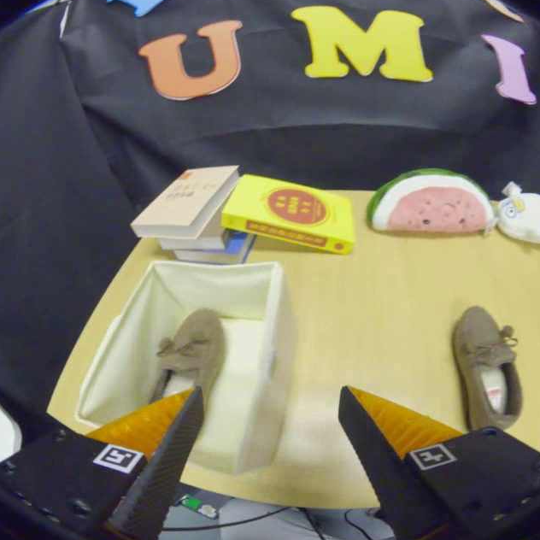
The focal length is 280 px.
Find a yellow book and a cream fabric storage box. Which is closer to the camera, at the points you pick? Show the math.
Yellow book: at (284, 210), depth ≈ 55.2 cm
Cream fabric storage box: at (242, 291), depth ≈ 37.6 cm
Comparison: 37.6 < 55.2
Closer: cream fabric storage box
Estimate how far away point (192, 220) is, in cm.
50.8
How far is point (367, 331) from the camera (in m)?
0.406
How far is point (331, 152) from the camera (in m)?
0.754
